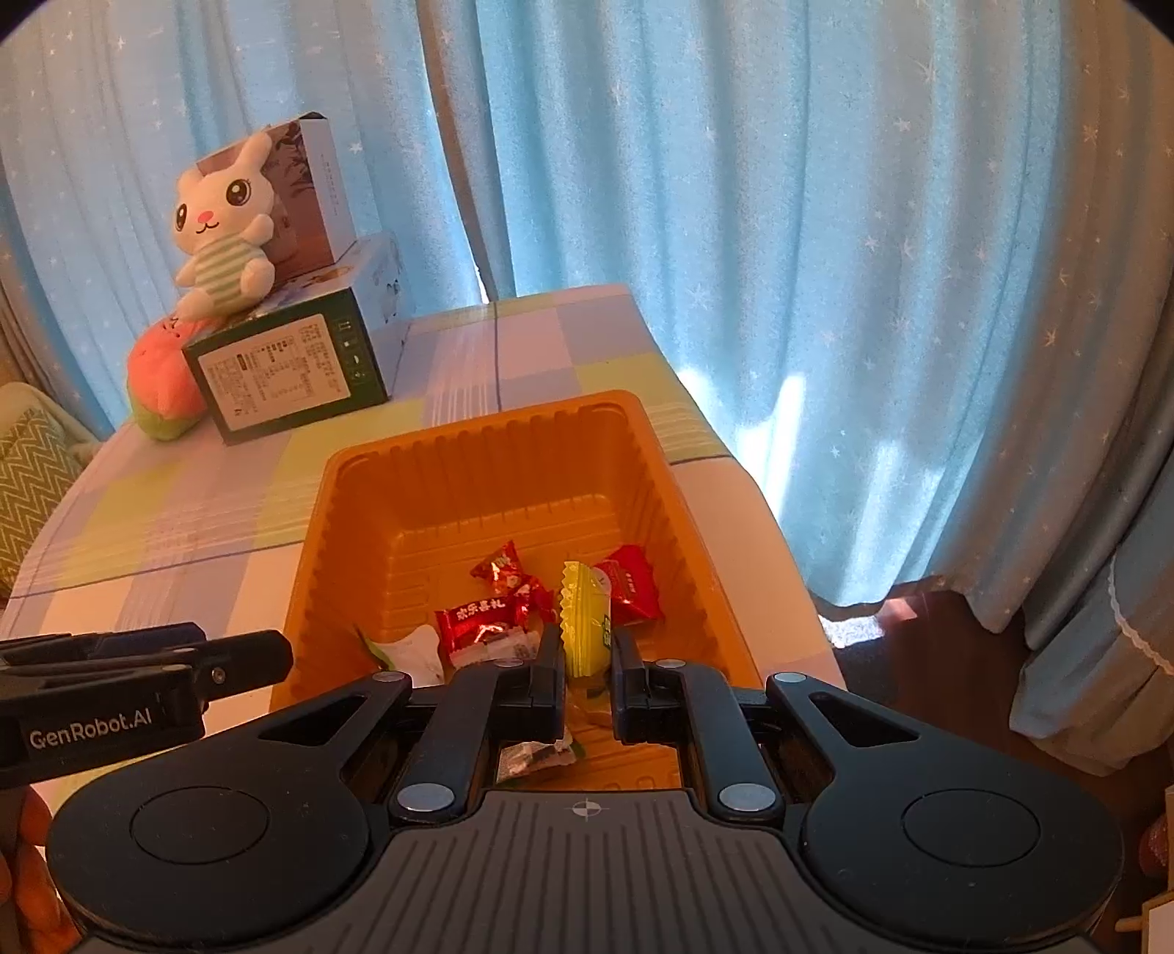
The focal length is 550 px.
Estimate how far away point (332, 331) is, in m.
0.46
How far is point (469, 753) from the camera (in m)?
0.07
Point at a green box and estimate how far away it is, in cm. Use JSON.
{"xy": [287, 375], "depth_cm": 47.5}
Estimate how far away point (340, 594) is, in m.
0.29
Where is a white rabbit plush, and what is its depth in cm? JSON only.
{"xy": [221, 228], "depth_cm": 39.8}
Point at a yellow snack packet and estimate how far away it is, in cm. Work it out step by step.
Location: (585, 617)
Opposite edges: (560, 620), (609, 620)
Size in the image = 609 - 560 = 49 px
Physical size ≈ 1.1 cm
Depth = focal length * physical size / size in the image = 550 * 1.1 / 49 = 12.3 cm
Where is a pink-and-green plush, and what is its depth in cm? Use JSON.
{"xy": [166, 390], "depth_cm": 47.8}
